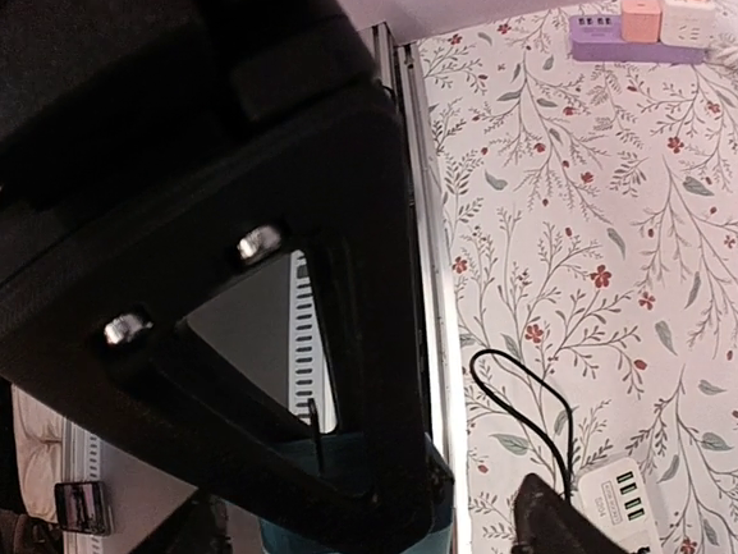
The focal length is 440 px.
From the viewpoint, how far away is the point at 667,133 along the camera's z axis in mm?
348

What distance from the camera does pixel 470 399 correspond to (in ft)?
1.161

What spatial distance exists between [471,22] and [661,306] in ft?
1.366

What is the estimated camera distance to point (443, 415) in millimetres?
359

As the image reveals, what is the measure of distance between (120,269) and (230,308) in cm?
45.7

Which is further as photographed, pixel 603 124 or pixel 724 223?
pixel 603 124

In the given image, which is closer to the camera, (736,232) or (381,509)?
(381,509)

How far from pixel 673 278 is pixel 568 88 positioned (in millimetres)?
227

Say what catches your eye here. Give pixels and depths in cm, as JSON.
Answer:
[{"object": "plug", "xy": [622, 500], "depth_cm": 25.4}]

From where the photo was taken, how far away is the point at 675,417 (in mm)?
279

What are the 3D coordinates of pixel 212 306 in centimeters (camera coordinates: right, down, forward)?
(-18.4, 3.5, 49.3)

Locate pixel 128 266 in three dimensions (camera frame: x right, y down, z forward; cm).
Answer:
(-2.7, -0.1, 4.4)

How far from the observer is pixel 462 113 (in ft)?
1.463

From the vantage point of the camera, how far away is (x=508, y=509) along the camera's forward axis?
0.311 m

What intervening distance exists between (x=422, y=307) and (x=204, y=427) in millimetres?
348

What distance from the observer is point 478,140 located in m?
0.428

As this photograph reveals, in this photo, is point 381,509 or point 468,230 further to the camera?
point 468,230

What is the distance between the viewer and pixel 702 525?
0.240 m
